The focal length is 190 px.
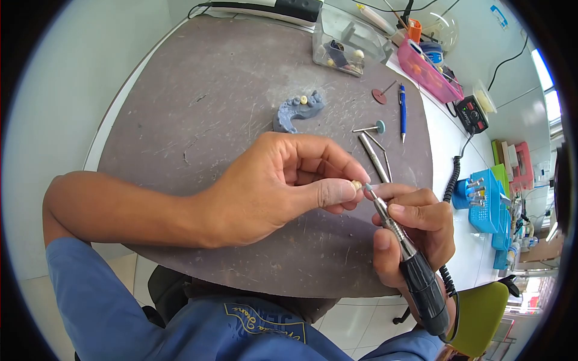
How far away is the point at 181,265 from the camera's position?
155 mm

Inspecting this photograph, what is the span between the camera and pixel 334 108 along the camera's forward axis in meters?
0.216

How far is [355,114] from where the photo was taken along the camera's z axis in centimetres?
22.2

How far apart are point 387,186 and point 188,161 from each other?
0.189 metres

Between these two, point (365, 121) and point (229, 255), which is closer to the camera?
point (229, 255)

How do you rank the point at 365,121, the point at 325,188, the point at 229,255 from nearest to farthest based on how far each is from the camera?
the point at 325,188, the point at 229,255, the point at 365,121

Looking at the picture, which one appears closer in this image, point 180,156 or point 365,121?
point 180,156

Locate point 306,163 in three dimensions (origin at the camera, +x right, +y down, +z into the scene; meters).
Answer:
(0.017, -0.021, 0.156)

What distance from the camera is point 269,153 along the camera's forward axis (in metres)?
0.125

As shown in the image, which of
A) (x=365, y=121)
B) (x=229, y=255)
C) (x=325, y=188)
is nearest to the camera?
(x=325, y=188)

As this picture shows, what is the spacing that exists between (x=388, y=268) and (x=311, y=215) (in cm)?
9.9

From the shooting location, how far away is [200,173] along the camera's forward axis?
17.3 cm

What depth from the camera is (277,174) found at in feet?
0.431

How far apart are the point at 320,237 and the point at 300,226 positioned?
26 millimetres

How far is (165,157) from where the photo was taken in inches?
6.54

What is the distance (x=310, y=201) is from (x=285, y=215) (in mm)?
20

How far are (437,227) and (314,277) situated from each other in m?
0.134

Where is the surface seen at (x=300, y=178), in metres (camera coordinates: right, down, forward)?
(0.012, -0.009, 0.169)

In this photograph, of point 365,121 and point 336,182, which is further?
point 365,121

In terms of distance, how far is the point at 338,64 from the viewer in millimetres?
217

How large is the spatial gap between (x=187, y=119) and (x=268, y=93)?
0.100 meters

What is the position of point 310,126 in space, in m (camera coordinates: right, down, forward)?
(0.027, -0.071, 0.205)

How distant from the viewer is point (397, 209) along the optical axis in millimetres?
112
